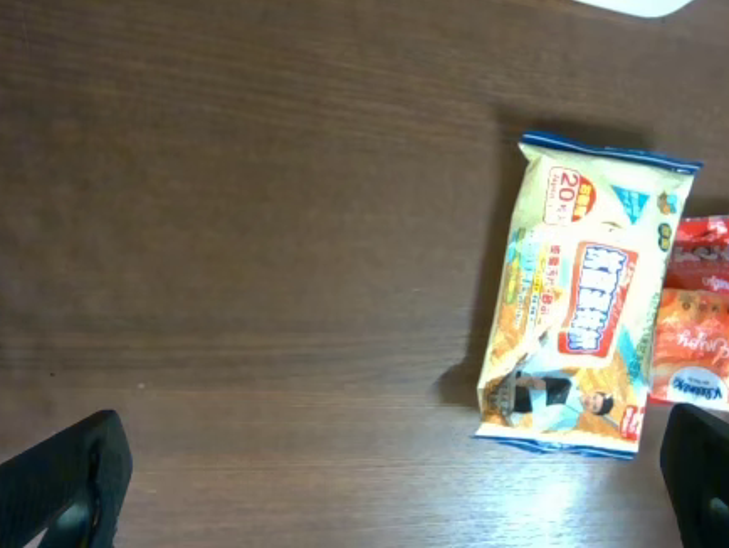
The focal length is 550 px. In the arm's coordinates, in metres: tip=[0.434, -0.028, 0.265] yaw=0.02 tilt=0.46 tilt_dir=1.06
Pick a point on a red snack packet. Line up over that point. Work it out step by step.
Red snack packet: pixel (724, 256)
Where the gripper would land: (297, 269)
Gap right in the picture: about 0.317 m
Gap up in the picture: about 0.009 m
Picture right, in the arm's axes = (cos(yaw), sin(yaw)) = (cos(0.02), sin(0.02)) = (1.000, 0.020)
Picture up, in the arm's axes = (-sin(yaw), cos(yaw)) = (-0.020, 1.000)
Move = gap right * picture right + gap up * picture up = 0.317 * (1.000, 0.020) + 0.009 * (-0.020, 1.000) = (0.317, 0.015) m
Goal = tip + move = (0.434, -0.028) + (0.317, 0.015) = (0.751, -0.013) m
Length of the move = sqrt(0.317^2 + 0.015^2) = 0.317 m
Lined up before the move (within 0.02 m)? 0.317 >= 0.02, so no
